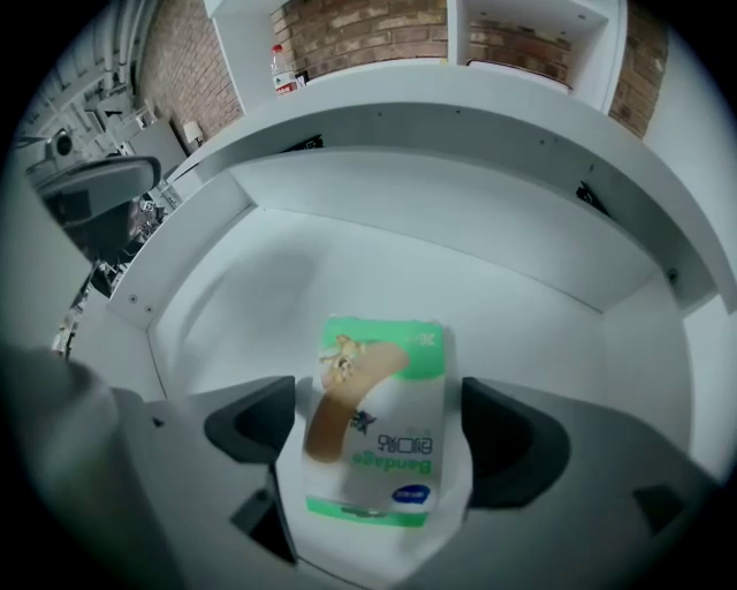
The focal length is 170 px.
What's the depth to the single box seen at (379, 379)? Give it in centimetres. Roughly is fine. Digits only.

9

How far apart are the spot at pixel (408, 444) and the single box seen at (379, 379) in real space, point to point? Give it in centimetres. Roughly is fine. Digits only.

4

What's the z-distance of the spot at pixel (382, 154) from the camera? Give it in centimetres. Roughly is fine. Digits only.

11

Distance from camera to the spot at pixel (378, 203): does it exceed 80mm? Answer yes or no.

Yes

